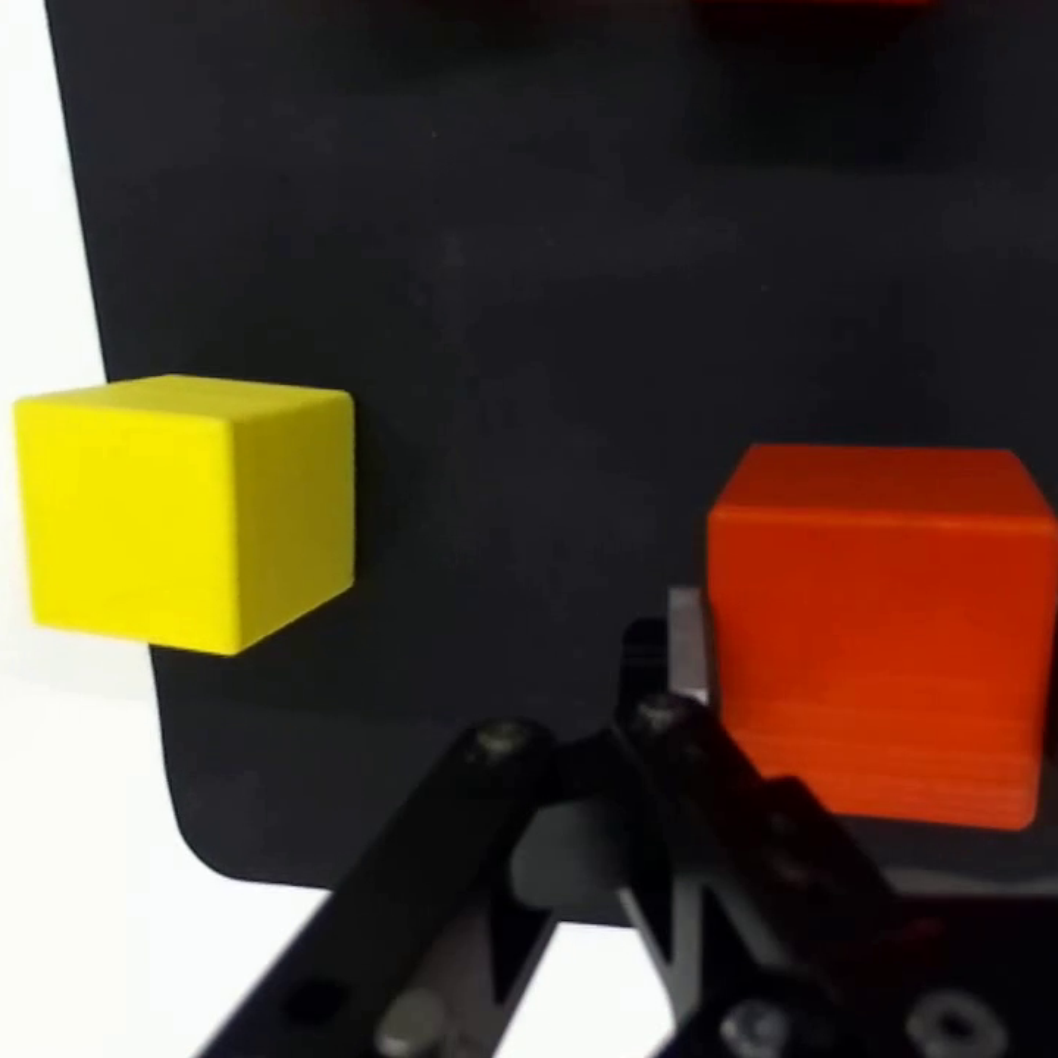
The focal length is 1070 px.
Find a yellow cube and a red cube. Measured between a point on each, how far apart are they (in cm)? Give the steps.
Yellow cube: at (131, 513), depth ≈ 21.5 cm
Red cube: at (883, 663), depth ≈ 16.0 cm
Difference across the image ≈ 14.3 cm
Depth difference = 21.5 - 16.0 = 5.5 cm
Distance = √(difference across the image² + depth difference²) = √(14.3² + 5.5²) = 15.3 cm
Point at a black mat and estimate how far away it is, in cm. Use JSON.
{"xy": [604, 324], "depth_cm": 24.1}
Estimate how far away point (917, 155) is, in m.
0.221
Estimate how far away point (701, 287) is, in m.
0.235
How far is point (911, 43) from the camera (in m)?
0.216
